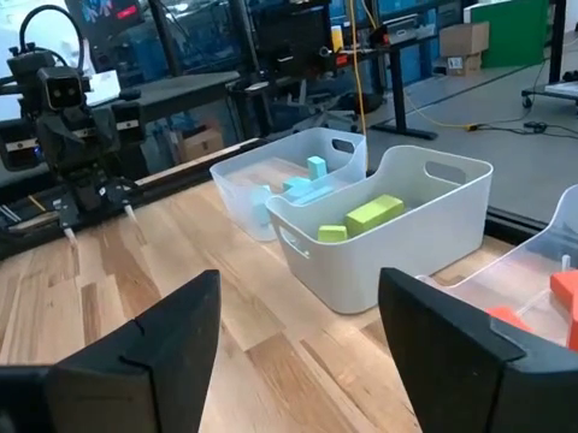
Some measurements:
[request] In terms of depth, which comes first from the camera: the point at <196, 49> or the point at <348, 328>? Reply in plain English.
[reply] The point at <348, 328>.
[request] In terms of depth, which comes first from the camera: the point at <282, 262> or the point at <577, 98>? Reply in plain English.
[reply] The point at <282, 262>.
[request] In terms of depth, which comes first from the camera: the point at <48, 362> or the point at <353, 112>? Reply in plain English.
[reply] The point at <48, 362>.
